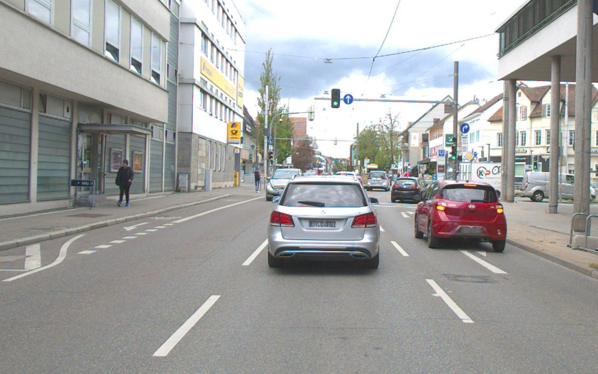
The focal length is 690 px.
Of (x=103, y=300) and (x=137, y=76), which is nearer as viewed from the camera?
(x=103, y=300)

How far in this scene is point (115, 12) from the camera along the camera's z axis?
2895 cm

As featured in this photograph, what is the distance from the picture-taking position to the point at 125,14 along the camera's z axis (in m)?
28.8

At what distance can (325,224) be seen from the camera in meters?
10.3

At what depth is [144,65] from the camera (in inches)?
1255

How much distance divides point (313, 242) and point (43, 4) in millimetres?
14299

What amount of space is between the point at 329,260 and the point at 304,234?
53 centimetres

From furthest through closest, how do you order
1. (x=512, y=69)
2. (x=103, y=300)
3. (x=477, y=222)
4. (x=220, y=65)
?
(x=220, y=65)
(x=512, y=69)
(x=477, y=222)
(x=103, y=300)

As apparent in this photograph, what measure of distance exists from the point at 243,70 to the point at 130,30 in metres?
37.3

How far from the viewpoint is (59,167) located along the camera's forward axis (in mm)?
24573

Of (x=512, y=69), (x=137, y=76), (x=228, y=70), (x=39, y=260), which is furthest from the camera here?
(x=228, y=70)

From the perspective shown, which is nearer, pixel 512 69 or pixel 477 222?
pixel 477 222

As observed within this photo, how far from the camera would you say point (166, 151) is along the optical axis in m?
39.6

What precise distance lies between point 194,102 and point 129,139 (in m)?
10.9

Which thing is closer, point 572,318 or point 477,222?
point 572,318

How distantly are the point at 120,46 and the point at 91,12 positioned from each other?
11.5 feet

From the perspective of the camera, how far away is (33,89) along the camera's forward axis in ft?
72.6

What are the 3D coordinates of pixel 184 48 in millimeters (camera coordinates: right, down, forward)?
(-6988, -8118, 42809)

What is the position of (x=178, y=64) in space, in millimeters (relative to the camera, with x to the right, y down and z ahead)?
(-7331, -7118, 42633)

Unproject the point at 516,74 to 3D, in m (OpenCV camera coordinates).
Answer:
(11.86, -5.85, 36.89)

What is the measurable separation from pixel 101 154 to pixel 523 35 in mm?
20699

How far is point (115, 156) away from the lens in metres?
31.5

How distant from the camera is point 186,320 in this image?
295 inches
